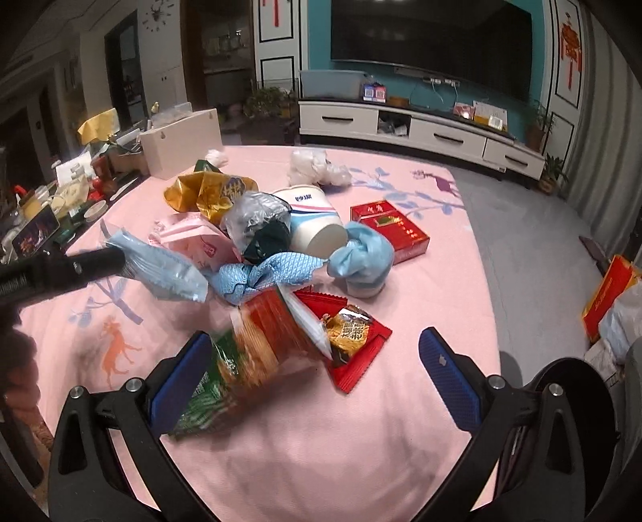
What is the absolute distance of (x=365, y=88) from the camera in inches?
57.04

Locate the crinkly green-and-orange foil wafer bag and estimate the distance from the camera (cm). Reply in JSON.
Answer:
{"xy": [240, 361], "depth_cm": 12.2}

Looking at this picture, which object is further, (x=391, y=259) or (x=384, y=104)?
(x=384, y=104)

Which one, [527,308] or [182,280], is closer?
[182,280]

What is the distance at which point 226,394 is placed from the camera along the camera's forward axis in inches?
4.76

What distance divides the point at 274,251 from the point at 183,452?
18.4 cm

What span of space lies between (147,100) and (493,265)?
3.70 metres

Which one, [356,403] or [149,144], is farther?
[149,144]

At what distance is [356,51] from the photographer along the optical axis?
4.516 ft

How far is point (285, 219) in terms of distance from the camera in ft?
0.68

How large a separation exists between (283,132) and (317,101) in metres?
0.35

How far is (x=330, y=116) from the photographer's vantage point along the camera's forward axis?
1599 mm

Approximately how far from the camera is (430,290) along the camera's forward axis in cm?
22.9

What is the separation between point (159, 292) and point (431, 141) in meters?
1.87

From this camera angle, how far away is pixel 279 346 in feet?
0.41

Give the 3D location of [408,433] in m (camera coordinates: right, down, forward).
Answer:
(0.063, 0.122, 0.134)

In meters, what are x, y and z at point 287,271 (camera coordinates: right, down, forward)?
(-0.025, 0.008, 0.201)

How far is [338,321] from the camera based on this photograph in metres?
0.20
